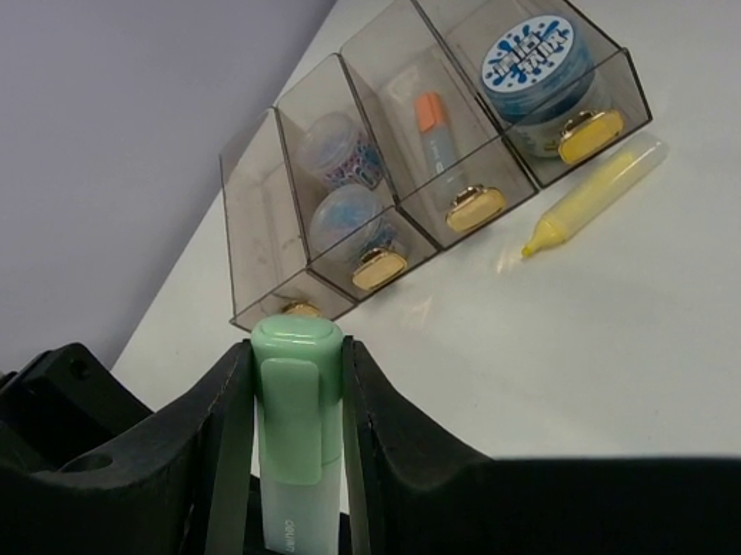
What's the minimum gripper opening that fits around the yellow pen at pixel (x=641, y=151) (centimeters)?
2.2 cm
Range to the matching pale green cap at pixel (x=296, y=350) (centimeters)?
13.7 cm
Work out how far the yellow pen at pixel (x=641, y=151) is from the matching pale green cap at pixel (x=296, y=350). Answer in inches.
11.7 in
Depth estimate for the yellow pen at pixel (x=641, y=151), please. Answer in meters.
0.337 m
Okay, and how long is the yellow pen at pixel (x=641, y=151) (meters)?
0.102 m
